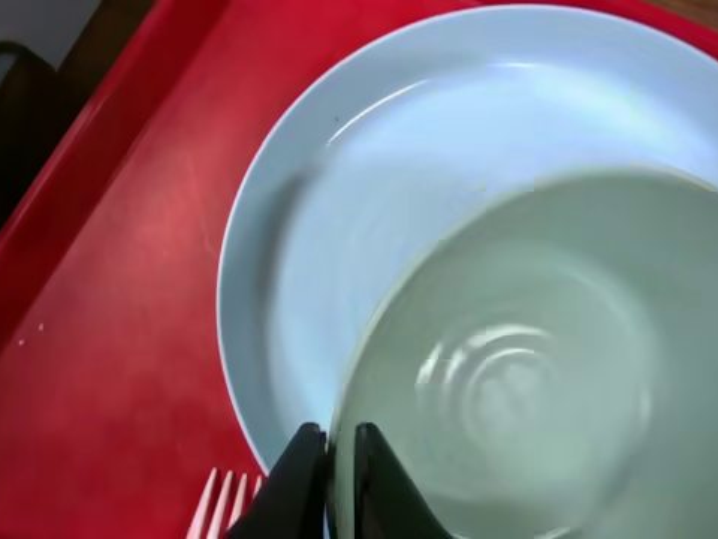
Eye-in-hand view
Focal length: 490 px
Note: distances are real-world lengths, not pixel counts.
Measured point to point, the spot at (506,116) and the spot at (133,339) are 0.151 m apart.
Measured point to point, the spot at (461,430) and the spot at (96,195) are 0.151 m apart.
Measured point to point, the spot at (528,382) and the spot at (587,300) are 0.025 m apart.
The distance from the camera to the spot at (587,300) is 0.113 m.
